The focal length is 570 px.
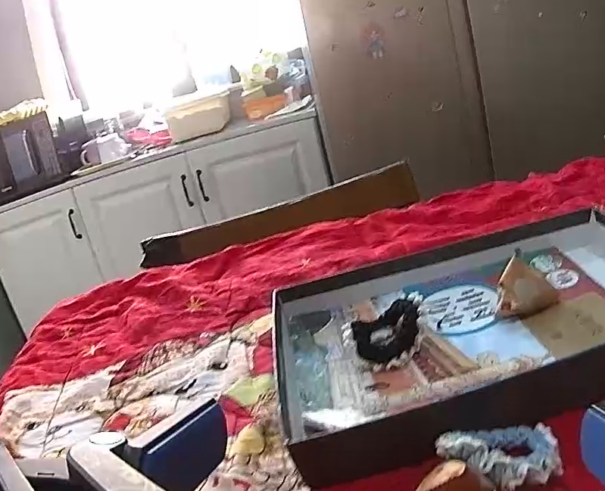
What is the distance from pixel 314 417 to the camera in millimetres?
367

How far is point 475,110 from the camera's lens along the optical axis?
1486mm

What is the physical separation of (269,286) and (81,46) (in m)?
2.04

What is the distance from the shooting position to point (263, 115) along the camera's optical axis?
78.09 inches

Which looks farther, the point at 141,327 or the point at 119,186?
the point at 119,186

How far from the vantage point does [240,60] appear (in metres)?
2.14

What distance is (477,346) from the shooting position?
0.40m

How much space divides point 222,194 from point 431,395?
5.326ft

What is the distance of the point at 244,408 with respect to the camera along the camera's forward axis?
1.351 feet

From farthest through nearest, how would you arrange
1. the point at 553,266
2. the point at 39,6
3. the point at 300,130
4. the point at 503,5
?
the point at 39,6 > the point at 300,130 > the point at 503,5 > the point at 553,266

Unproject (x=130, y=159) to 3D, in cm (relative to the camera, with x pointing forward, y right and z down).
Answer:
(190.4, -60.9, -30.0)

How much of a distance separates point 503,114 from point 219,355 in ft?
4.15

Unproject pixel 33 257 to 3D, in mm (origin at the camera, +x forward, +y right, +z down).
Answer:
(1982, -1035, 35)

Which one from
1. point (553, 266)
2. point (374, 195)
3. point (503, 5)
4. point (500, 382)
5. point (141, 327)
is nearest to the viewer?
point (500, 382)

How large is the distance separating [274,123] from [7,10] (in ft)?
4.45

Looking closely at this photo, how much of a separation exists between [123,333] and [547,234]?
1.477 ft

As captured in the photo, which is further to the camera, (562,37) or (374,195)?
(562,37)

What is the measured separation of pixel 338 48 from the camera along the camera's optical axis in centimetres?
143.4

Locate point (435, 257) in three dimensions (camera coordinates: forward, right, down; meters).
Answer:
(0.500, 0.120, 0.011)

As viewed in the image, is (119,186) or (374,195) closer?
(374,195)

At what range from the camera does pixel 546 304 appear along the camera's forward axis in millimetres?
408

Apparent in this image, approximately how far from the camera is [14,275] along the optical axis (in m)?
2.01

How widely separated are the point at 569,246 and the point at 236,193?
59.42 inches
